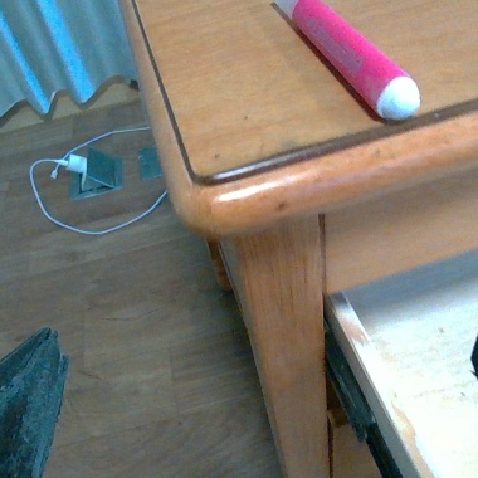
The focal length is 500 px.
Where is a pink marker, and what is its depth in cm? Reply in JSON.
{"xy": [347, 45], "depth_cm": 19.7}
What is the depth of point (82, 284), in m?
0.881
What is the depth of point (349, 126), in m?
0.183
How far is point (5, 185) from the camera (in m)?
1.100
